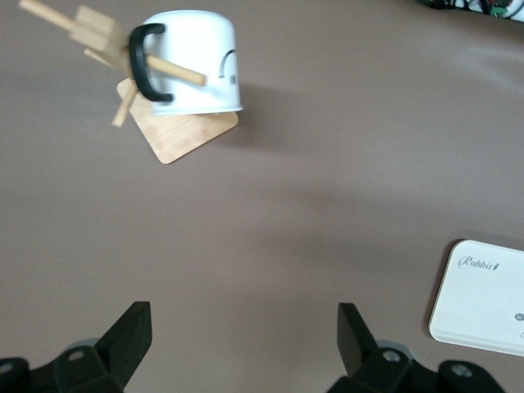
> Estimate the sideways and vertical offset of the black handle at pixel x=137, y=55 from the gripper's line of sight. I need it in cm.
left 9.1 centimeters / up 16.8 centimeters
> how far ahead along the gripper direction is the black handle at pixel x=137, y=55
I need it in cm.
approx. 9.9 centimeters
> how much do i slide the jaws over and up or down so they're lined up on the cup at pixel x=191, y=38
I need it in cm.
left 5.1 centimeters / up 18.8 centimeters
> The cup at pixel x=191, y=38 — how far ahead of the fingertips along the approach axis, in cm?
approx. 11.8 centimeters
